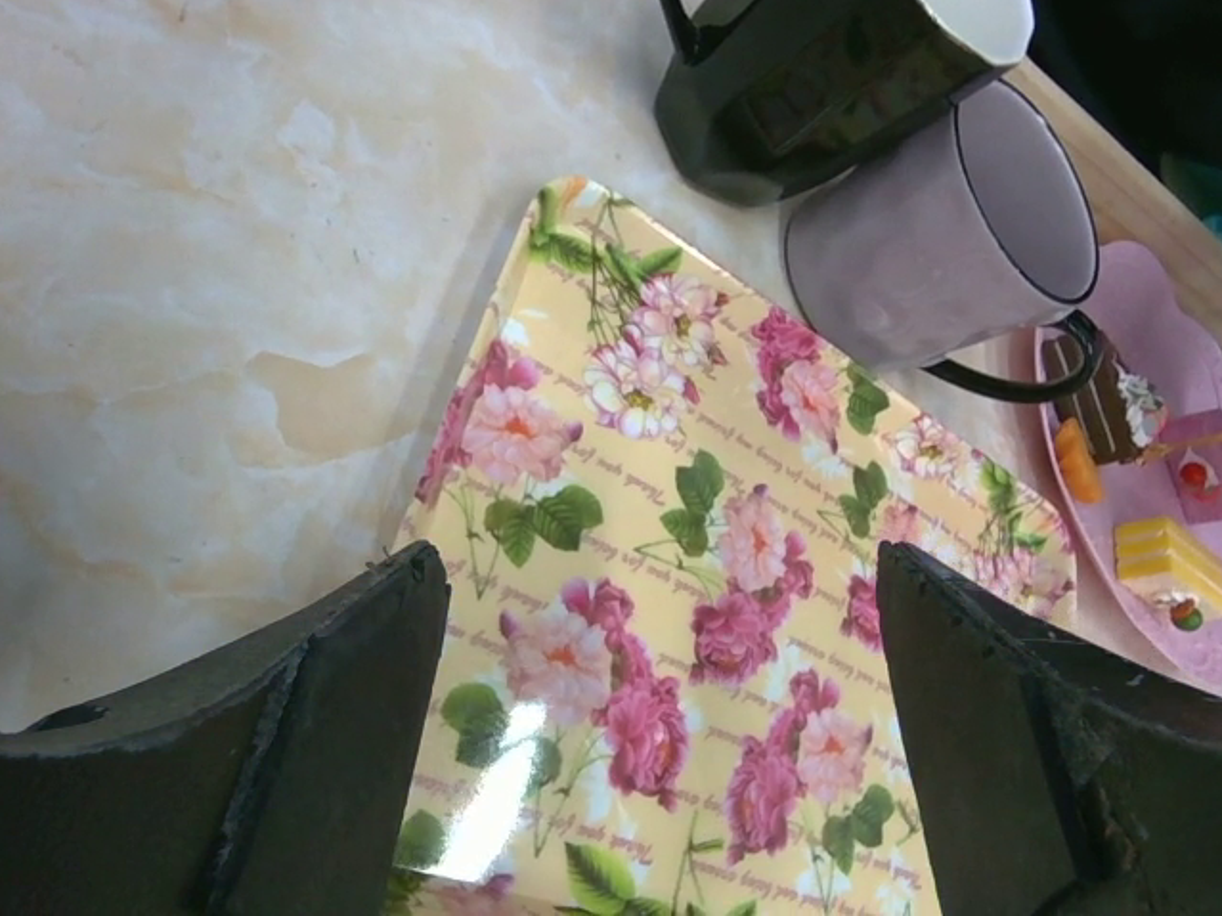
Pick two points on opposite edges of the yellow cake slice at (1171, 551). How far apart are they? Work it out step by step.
True size ≈ 4.8 cm
Endpoints: (1171, 519), (1171, 610)
Size in pixels = 610 - 519 = 91 px
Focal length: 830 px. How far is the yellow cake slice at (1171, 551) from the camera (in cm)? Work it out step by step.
Depth = focal length × true size / size in pixels = 830 × 4.8 / 91 = 43.8 cm
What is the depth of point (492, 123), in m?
0.266
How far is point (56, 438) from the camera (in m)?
0.175
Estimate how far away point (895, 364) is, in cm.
33.6
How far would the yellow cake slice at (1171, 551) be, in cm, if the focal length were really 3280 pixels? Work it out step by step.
Depth = focal length × true size / size in pixels = 3280 × 4.8 / 91 = 173.0 cm
